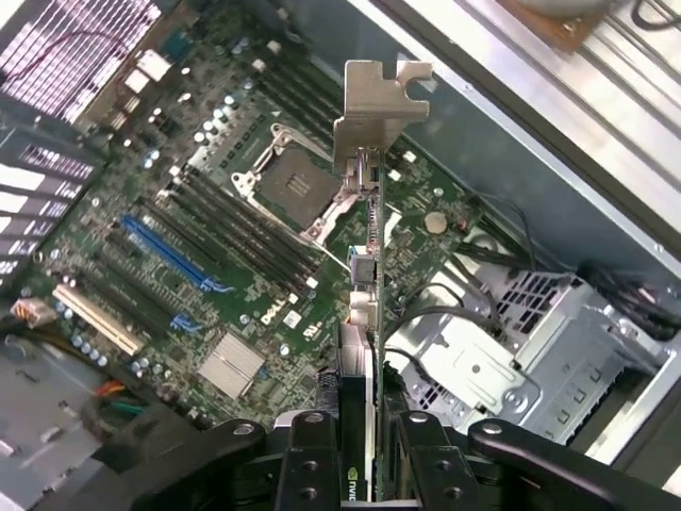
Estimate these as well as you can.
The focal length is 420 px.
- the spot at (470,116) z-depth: 9.5 inches
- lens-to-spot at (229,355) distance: 14.2 inches
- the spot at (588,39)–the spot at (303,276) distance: 13.8 inches
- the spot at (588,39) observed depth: 15.5 inches
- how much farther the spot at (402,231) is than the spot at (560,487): 11.4 inches
